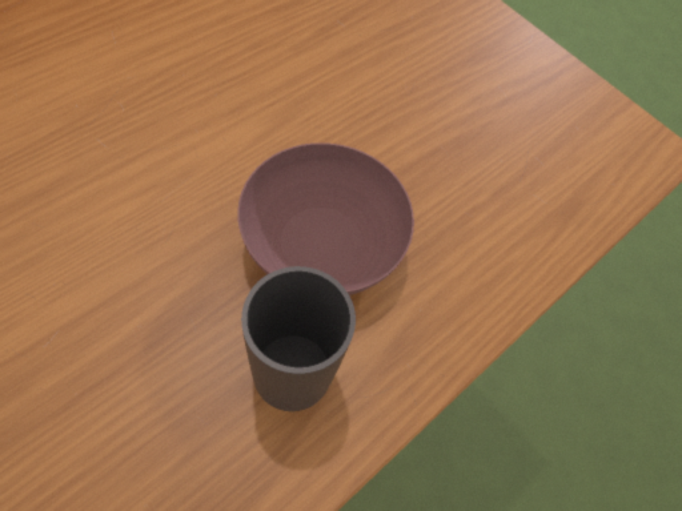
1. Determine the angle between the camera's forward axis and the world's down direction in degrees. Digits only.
29
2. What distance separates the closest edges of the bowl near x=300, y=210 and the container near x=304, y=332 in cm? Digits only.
1.3
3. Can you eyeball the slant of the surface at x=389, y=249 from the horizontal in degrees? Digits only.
53
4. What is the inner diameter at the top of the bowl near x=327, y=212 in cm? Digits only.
13.0
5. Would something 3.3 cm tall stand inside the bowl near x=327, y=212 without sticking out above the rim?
Yes
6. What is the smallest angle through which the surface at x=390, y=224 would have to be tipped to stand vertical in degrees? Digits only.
36
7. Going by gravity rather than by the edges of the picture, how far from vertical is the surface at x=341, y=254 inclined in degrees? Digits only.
90
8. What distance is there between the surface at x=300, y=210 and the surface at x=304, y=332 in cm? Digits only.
11.3
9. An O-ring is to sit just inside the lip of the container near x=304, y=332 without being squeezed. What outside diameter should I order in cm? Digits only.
5.7
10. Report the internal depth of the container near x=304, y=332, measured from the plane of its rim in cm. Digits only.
10.5
